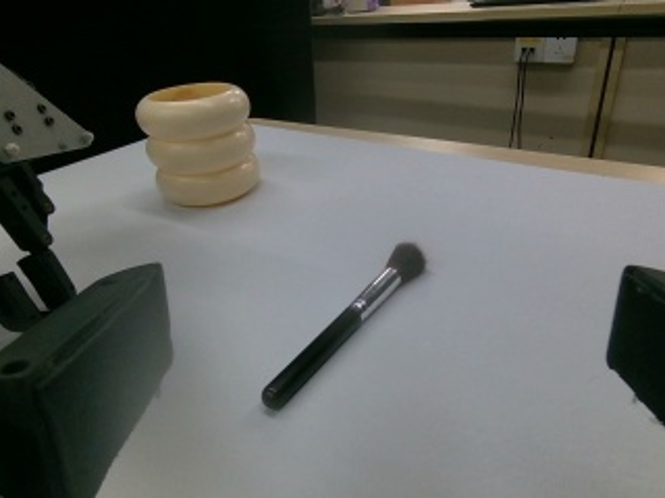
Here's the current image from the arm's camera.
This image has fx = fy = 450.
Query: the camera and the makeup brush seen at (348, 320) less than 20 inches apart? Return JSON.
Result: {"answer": true}
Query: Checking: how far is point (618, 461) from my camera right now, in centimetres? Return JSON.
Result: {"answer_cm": 17.8}
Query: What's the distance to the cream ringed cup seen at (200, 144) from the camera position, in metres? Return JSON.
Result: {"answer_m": 0.401}
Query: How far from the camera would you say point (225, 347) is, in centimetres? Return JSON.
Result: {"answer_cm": 26.2}
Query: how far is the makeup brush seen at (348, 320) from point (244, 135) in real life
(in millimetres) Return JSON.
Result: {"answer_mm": 241}
